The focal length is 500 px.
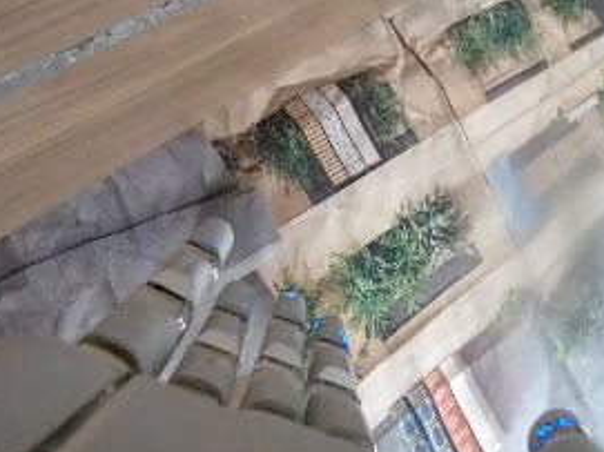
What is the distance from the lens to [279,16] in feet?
1.612

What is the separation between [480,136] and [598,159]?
0.986 ft

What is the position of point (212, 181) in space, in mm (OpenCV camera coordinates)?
(-105, -46, 605)

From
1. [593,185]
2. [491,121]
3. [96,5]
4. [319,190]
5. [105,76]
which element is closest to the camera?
[96,5]

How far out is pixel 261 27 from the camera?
18.98 inches

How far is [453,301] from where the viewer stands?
2.264ft

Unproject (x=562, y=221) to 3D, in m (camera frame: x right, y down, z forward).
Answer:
(0.432, -0.004, 0.819)

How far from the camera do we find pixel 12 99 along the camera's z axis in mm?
305

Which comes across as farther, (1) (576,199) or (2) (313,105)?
(1) (576,199)

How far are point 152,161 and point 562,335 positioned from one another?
636mm

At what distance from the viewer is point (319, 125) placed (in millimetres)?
667

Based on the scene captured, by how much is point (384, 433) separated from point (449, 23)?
1.954ft

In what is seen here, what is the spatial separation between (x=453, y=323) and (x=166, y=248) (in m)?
0.395

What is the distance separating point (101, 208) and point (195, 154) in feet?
0.395

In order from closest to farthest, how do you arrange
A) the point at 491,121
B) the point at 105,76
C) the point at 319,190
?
1. the point at 105,76
2. the point at 319,190
3. the point at 491,121

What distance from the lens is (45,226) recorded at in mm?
523

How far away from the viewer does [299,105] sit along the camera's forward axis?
666 mm

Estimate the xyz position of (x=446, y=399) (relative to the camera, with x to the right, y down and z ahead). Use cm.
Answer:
(19.6, 21.8, 64.7)

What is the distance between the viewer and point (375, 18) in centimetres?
75.8

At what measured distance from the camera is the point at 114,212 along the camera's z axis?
0.559 meters

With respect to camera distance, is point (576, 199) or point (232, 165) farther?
point (576, 199)

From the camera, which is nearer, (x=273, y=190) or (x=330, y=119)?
(x=273, y=190)

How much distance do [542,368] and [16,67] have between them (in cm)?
72.8
